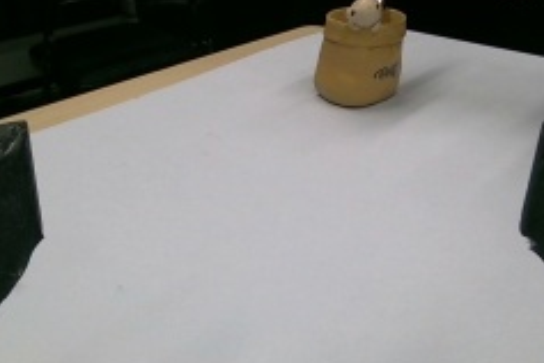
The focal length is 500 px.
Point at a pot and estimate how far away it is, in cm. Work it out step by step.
Location: (359, 58)
Opposite edges: (353, 107), (363, 27)
Size in the image = sqrt((363 - 353)^2 + (107 - 27)^2) = 81 px
Actual size: about 7.4 cm
Depth = focal length * actual size / size in the image = 500 * 7.4 / 81 = 45.7 cm
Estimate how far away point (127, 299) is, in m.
0.268
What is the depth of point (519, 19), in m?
1.018
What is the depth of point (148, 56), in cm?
135.6
